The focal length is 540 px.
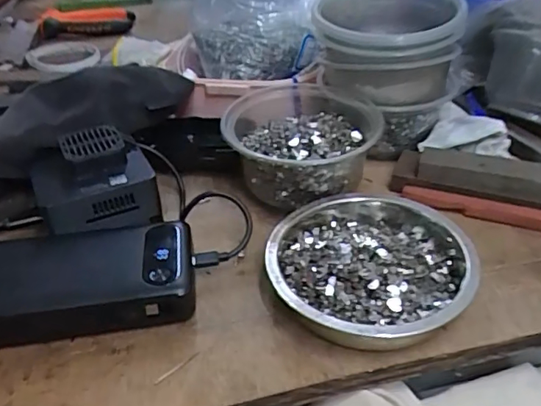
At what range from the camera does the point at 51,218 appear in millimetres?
358

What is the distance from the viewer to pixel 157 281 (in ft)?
1.048

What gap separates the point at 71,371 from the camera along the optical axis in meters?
0.299

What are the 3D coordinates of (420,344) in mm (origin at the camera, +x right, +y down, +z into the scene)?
(83, 79, 299)

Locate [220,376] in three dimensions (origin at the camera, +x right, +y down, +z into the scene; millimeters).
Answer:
(-27, 94, 292)

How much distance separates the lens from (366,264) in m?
0.306

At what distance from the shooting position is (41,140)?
1.344 ft

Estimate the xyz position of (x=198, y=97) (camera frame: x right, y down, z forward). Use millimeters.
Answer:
(-64, -95, 487)

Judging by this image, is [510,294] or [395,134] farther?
[395,134]

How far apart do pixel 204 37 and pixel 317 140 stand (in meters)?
0.212

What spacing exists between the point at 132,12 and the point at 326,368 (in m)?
0.787

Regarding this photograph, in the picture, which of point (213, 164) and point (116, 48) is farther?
point (116, 48)

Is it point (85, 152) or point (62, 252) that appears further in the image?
point (85, 152)

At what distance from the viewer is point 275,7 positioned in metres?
0.492

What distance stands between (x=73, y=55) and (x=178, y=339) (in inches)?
19.12

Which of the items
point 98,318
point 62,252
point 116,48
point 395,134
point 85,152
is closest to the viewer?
point 98,318

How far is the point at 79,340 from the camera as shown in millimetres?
316

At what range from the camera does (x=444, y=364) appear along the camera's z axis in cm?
30.2

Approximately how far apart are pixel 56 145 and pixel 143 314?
156mm

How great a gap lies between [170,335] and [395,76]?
0.794ft

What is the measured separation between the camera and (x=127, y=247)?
13.76 inches

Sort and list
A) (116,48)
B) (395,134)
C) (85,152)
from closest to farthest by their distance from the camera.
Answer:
(85,152) → (395,134) → (116,48)

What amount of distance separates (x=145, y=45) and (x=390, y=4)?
0.333 meters
